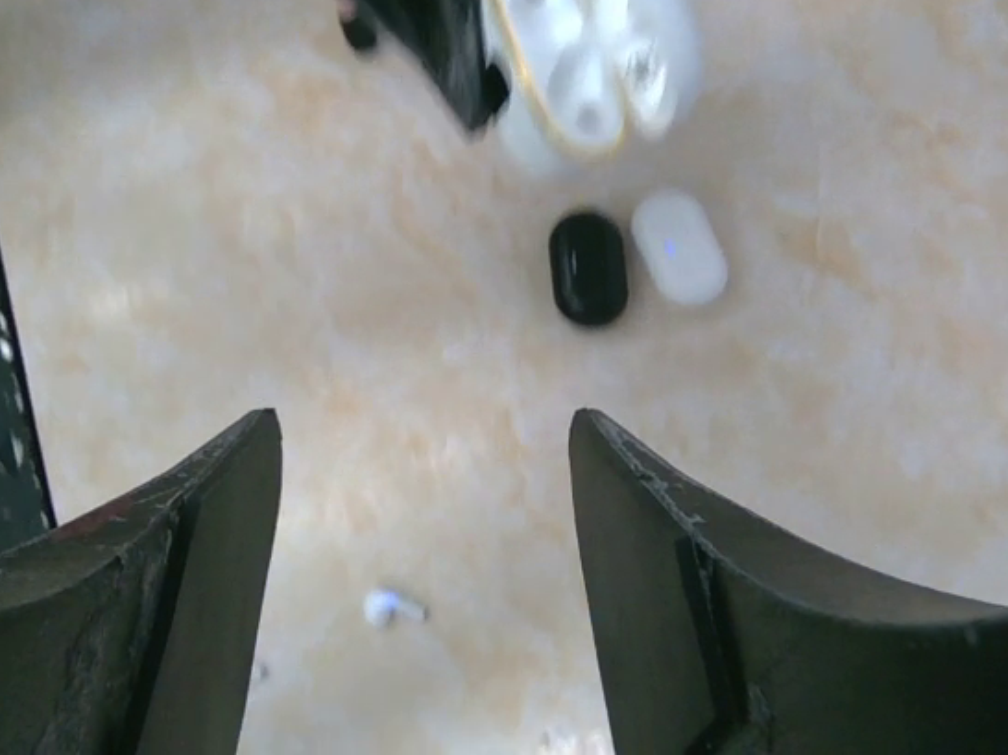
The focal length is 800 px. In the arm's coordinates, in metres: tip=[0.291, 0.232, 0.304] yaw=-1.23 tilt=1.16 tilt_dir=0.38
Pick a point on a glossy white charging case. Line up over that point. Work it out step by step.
Glossy white charging case: at (591, 24)
Where the gripper would land: (489, 508)
Gap right in the picture ≈ 0.035 m
Gap up in the picture ≈ 0.089 m
Picture right, in the arm's axes = (cos(yaw), sin(yaw)) = (cos(-1.23), sin(-1.23)) = (0.334, -0.942)
Picture up, in the arm's axes = (-sin(yaw), cos(yaw)) = (0.942, 0.334)
Move = gap right · picture right + gap up · picture up = 0.035 · (0.334, -0.942) + 0.089 · (0.942, 0.334) = (0.096, -0.003) m
New position = tip + move = (0.291, 0.232) + (0.096, -0.003) = (0.387, 0.229) m
Distance to move = √(0.096² + (-0.003)²) = 0.096 m
Lined up before moving (within 0.02 m)? 0.096 ≥ 0.02, so no
